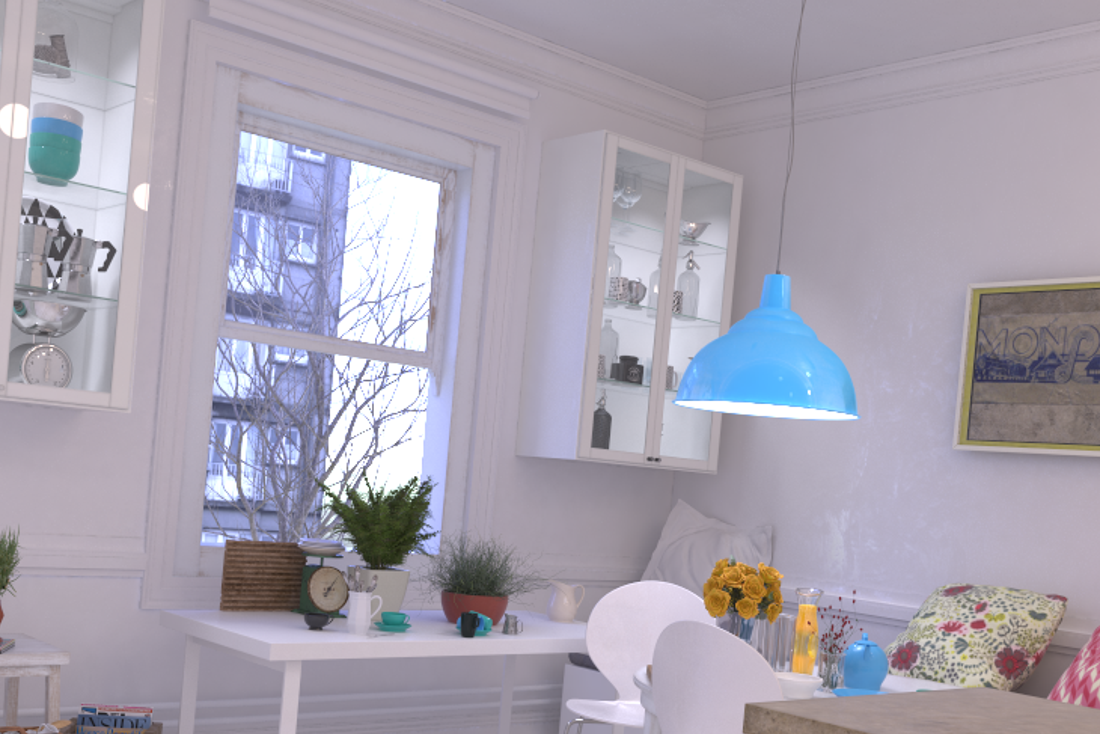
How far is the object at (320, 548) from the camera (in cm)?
454.8
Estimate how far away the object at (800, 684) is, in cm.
357.9
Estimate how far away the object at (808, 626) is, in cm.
394.1
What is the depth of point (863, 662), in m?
3.792
